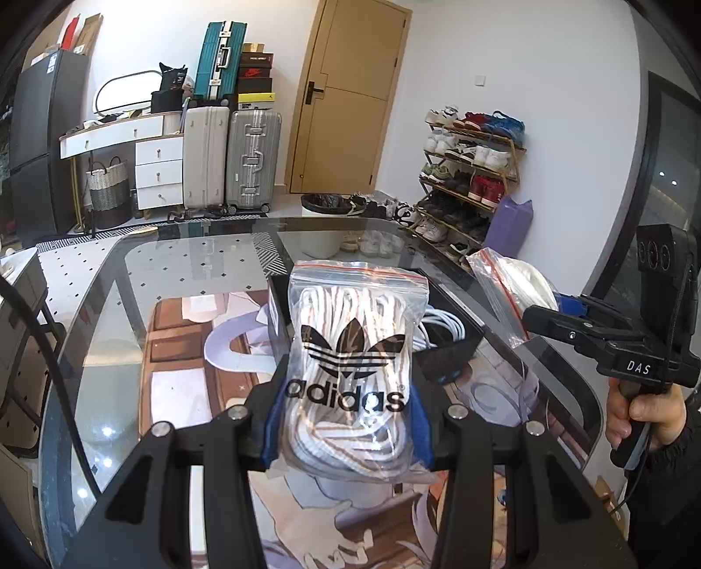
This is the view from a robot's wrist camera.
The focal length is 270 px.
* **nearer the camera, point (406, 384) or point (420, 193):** point (406, 384)
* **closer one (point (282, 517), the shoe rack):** point (282, 517)
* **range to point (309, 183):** 2.3 m
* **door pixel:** (351, 96)
